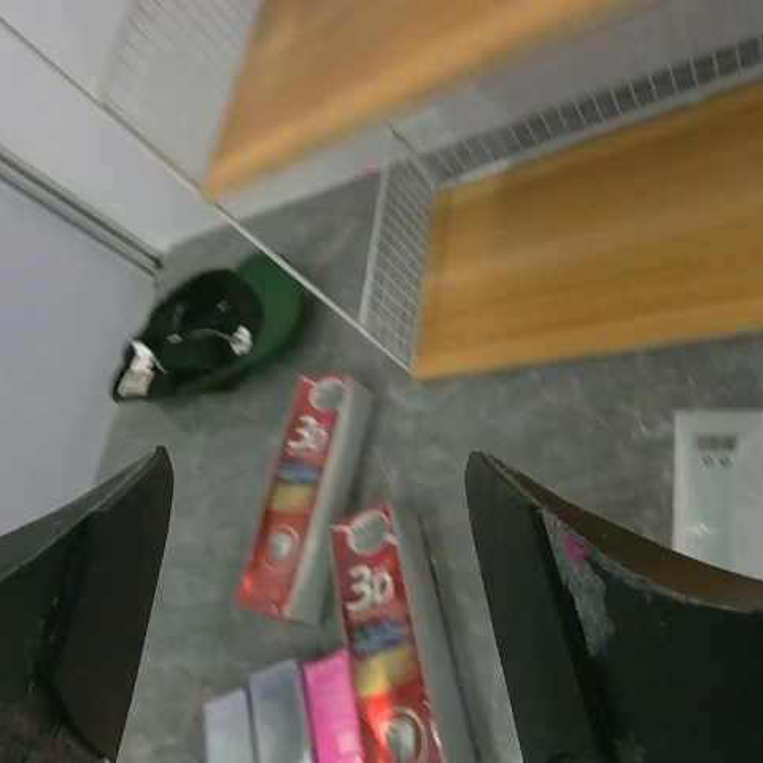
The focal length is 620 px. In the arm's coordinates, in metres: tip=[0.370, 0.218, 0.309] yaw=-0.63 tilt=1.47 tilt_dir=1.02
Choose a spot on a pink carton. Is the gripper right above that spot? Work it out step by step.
Pink carton: pixel (326, 676)
Spot straight below the gripper: (634, 640)
Offset right in the image ≈ -0.195 m
Offset up in the image ≈ -0.002 m
Image right, in the arm's axes = (cos(yaw), sin(yaw)) = (cos(-0.63), sin(-0.63)) = (0.808, -0.589)
Image up, in the arm's axes = (-sin(yaw), cos(yaw)) = (0.589, 0.808)
Move = offset right × image right + offset up × image up = -0.195 × (0.808, -0.589) + (-0.002) × (0.589, 0.808) = (-0.159, 0.113) m
Target = tip + move = (0.370, 0.218) + (-0.159, 0.113) = (0.211, 0.331) m
Distance to move = √((-0.159)² + 0.113²) = 0.195 m
Lined up (within 0.02 m)? 0.195 ≥ 0.02, so no
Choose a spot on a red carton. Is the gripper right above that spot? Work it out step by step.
Red carton: pixel (285, 584)
Spot straight below the gripper: (634, 640)
Offset right in the image ≈ -0.226 m
Offset up in the image ≈ 0.063 m
Image right, in the arm's axes = (cos(yaw), sin(yaw)) = (cos(-0.63), sin(-0.63)) = (0.808, -0.589)
Image up, in the arm's axes = (-sin(yaw), cos(yaw)) = (0.589, 0.808)
Move = offset right × image right + offset up × image up = -0.226 × (0.808, -0.589) + 0.063 × (0.589, 0.808) = (-0.146, 0.184) m
Target = tip + move = (0.370, 0.218) + (-0.146, 0.184) = (0.224, 0.402) m
Distance to move = √((-0.146)² + 0.184²) = 0.235 m
Lined up (within 0.02 m)? 0.235 ≥ 0.02, so no
